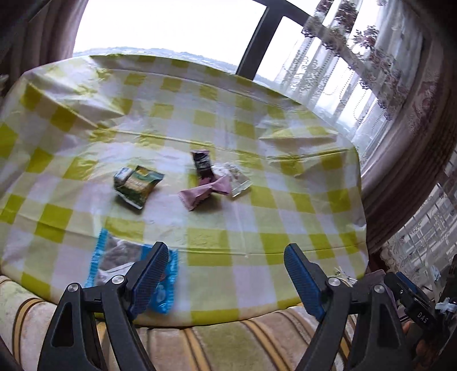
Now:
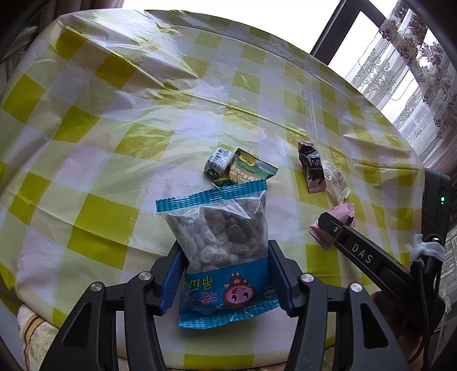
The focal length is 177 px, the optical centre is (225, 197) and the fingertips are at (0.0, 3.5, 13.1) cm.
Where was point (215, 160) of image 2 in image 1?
[118, 175]
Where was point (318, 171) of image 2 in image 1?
[206, 171]
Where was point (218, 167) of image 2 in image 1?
[119, 179]
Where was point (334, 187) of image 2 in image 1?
[228, 182]
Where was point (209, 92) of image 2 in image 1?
[129, 126]
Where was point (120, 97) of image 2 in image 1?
[67, 139]
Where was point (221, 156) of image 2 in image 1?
[123, 172]
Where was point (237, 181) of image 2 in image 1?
[130, 186]
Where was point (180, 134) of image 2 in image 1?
[102, 161]
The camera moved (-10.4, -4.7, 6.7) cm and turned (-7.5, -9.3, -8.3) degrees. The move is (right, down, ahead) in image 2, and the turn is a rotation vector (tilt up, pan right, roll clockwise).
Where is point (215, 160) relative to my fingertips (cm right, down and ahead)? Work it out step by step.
In image 1: (118, 175)
Lens distortion: too large to triangulate
Depth ~ 17.7 cm
Right of the camera = (x - centre x) * depth / focal length = (215 - 225) * 17.7 / 177 = -1.0 cm
Down from the camera = (y - centre y) * depth / focal length = (160 - 197) * 17.7 / 177 = -3.7 cm
From the fingertips = (right, down, depth) - fingertips = (-1.0, -3.7, 17.7) - (0.0, 3.5, 13.1) = (-1.0, -7.2, 4.6) cm
Between the fingers? no
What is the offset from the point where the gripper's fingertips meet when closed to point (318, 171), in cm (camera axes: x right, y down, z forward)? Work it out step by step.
In image 1: (206, 171)
Lens distortion: too large to triangulate
Depth ~ 22.0 cm
Right of the camera ~ 13.1 cm
Down from the camera ~ -3.7 cm
From the fingertips = (right, down, depth) - fingertips = (13.1, -3.7, 22.0) - (0.0, 3.5, 13.1) = (13.1, -7.2, 8.9) cm
Between the fingers? no
